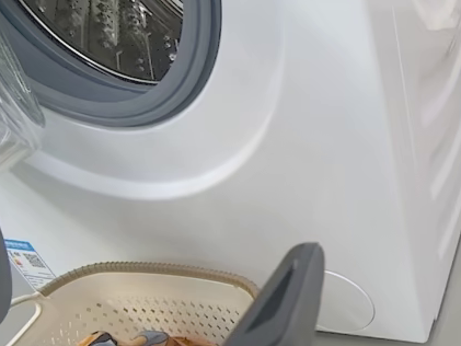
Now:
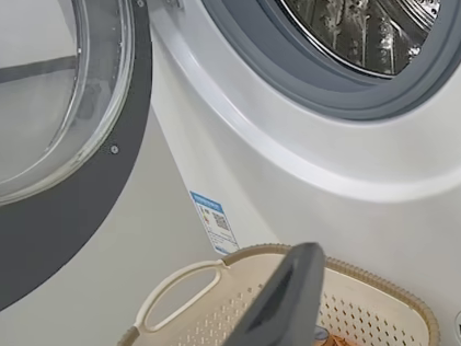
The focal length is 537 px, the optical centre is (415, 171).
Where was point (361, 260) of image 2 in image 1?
[183, 260]
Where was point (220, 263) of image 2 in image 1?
[38, 295]
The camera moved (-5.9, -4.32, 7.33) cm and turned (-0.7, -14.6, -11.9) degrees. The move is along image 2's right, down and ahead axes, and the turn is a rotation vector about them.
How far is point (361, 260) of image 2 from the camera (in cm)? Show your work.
In image 1: (183, 260)
Lens distortion: small
With the camera's turn undone = (183, 260) rotated by (0.7, 14.6, 11.9) degrees = (320, 214)
Disparity in y = 214 - 260 = -46 px
Pixels from centre = 214 - 171 = 43 px
Depth = (focal length * move down - pixels from centre * move ahead) / disparity = (537 * (-4.32) - 43 * 7.33) / (-46) = (-2319.84 - 315.19) / (-46) = -2635.03 / (-46) = 57.3 cm
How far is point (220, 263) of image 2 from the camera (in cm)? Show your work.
In image 1: (38, 295)
Lens distortion: too large to triangulate
Estimated depth: about 57.9 cm
